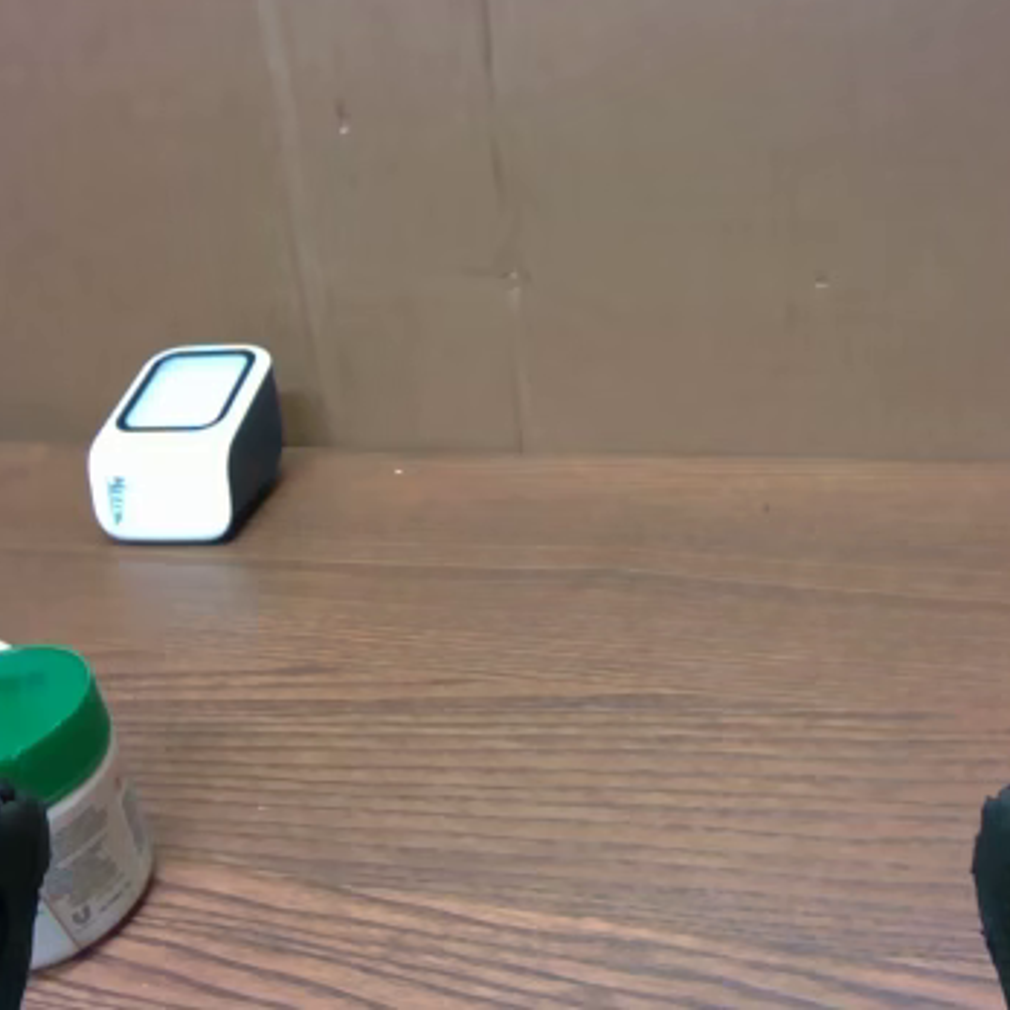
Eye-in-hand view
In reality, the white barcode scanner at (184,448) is 11.1 centimetres wide.
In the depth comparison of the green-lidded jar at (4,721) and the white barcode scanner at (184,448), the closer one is the green-lidded jar.
